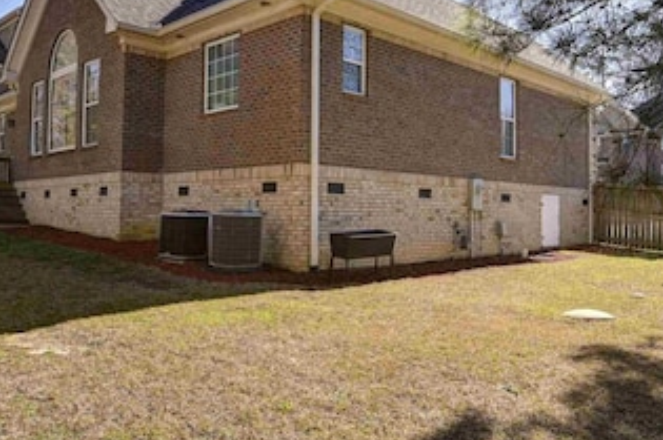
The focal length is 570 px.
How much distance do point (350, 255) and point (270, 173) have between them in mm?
2039

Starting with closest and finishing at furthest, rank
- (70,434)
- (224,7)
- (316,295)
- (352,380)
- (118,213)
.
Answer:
(70,434) < (352,380) < (316,295) < (224,7) < (118,213)

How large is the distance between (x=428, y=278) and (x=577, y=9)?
6366 mm

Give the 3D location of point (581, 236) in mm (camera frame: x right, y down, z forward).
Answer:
(7541, 453, 17040)

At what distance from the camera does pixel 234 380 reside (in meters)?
4.49

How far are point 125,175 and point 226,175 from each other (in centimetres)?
251

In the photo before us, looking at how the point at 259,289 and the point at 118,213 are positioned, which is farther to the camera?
the point at 118,213

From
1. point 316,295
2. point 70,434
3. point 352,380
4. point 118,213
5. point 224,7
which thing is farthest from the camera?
point 118,213

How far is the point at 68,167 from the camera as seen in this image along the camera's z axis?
545 inches

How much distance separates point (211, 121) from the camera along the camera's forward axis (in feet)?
37.1

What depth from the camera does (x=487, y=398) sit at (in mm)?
4235

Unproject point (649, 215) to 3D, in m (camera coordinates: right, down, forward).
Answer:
(8.53, -0.16, 15.08)

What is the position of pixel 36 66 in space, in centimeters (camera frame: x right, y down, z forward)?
(-785, -416, 1536)

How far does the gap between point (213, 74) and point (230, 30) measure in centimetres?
102

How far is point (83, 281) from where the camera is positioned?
8.50 meters

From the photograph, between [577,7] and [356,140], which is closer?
[577,7]

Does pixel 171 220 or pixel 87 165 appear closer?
pixel 171 220

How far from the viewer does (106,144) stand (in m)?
12.5

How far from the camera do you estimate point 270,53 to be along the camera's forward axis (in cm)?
1005

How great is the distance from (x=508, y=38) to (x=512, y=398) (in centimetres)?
270

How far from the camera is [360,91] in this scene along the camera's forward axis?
10505 millimetres

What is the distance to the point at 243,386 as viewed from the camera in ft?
14.3

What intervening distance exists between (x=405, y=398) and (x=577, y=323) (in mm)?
3330
